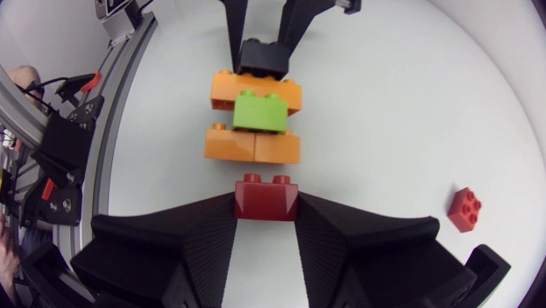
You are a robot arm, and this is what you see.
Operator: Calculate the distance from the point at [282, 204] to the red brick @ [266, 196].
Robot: around 1 cm
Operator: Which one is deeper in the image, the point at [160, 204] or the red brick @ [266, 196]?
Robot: the point at [160, 204]
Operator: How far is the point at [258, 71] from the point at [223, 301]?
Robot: around 17 cm
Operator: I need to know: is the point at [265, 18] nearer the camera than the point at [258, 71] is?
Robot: no
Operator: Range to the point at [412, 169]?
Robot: around 15 cm
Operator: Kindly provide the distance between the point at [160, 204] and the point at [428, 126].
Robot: around 28 cm
